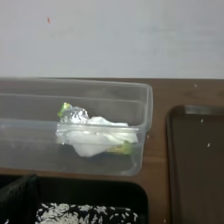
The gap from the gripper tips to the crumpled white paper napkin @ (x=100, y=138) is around 17 cm.
